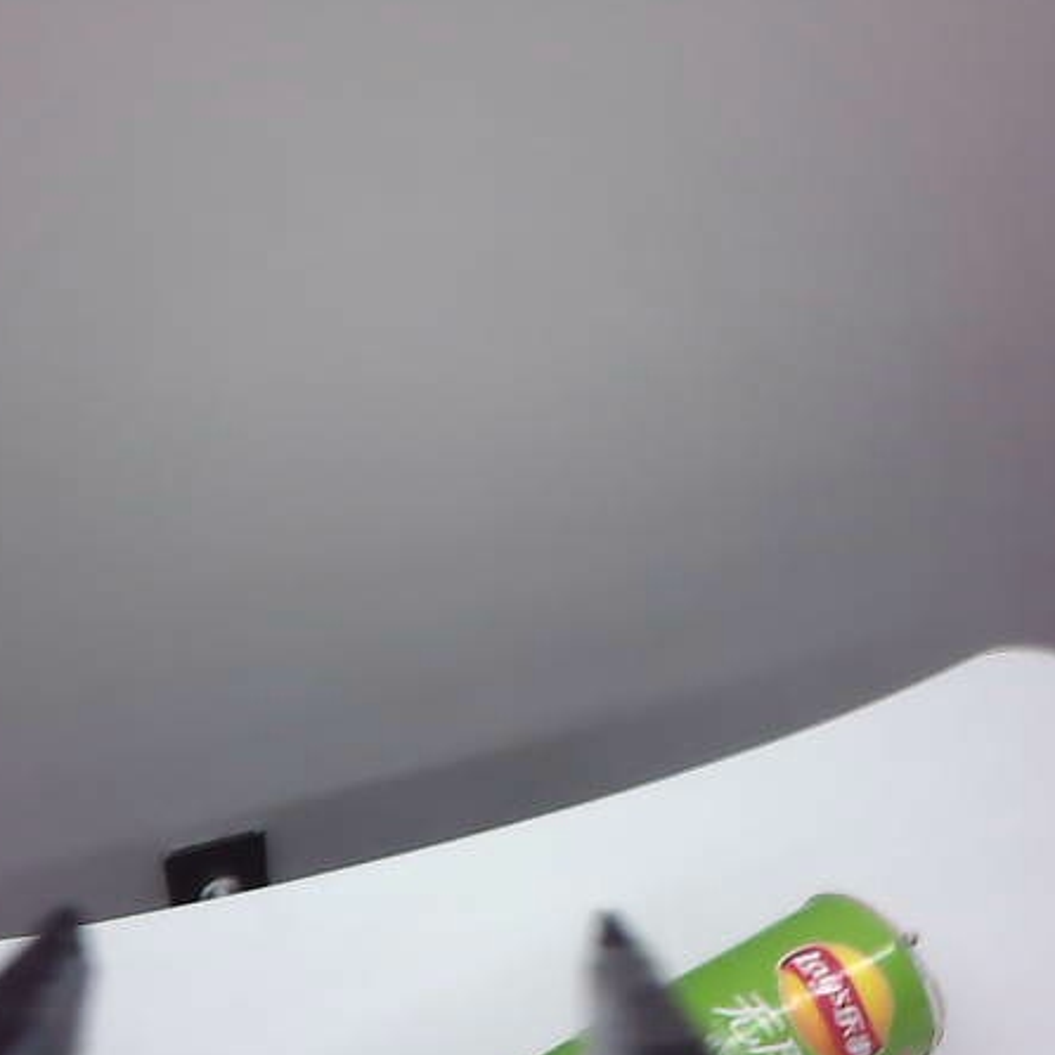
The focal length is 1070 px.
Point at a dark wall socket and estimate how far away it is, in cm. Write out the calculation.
Location: (218, 866)
Edge pixels: (165, 879), (269, 856)
Size in pixels = √((269 − 165)² + (879 − 856)²) = 107 px
Actual size ≈ 9.0 cm
Depth = focal length × actual size ÷ size in pixels = 1070 × 9.0 ÷ 107 = 90.0 cm
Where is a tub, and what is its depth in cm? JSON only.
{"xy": [822, 1015], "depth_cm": 37.4}
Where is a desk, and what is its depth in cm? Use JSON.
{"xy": [987, 777], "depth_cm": 58.3}
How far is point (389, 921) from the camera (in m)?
0.499
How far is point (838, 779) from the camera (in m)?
0.583
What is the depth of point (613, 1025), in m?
0.088
